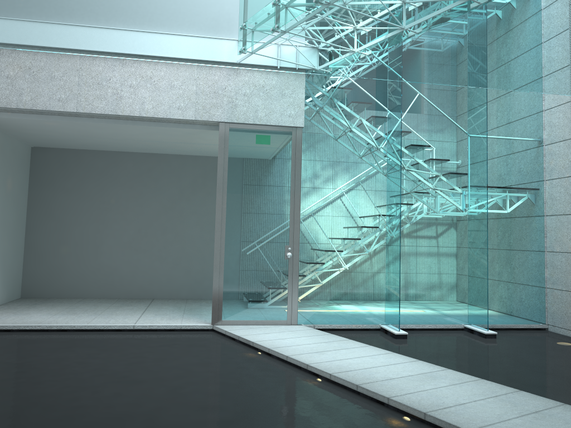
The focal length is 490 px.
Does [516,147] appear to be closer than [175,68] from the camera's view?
No

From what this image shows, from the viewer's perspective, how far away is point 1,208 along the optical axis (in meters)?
5.72

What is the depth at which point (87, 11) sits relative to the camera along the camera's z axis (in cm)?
192

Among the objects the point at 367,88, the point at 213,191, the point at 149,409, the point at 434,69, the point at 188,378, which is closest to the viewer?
the point at 434,69

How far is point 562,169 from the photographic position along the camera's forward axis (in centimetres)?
535

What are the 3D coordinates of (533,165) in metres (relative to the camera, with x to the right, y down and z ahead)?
(2.82, -0.35, 5.62)

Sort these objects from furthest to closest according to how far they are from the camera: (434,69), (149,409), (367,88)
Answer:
(367,88) > (149,409) > (434,69)

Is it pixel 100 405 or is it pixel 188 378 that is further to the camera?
pixel 188 378

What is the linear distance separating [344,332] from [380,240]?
103 centimetres

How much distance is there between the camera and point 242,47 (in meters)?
2.02

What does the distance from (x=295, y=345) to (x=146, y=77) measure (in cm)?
297

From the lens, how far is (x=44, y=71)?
4.79m

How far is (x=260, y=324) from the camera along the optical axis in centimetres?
498

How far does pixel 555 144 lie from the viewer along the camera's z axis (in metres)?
5.48

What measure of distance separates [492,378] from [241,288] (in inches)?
96.4

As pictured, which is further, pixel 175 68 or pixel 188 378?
pixel 175 68

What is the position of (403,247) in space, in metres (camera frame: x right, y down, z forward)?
(1.27, 0.54, 5.30)

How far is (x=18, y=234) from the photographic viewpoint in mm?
6276

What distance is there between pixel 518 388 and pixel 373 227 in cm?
229

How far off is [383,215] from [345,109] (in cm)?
121

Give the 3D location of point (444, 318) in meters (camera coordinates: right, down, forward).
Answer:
(1.70, 1.31, 5.31)

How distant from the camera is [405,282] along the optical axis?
5.27 m

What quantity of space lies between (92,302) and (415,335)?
392cm
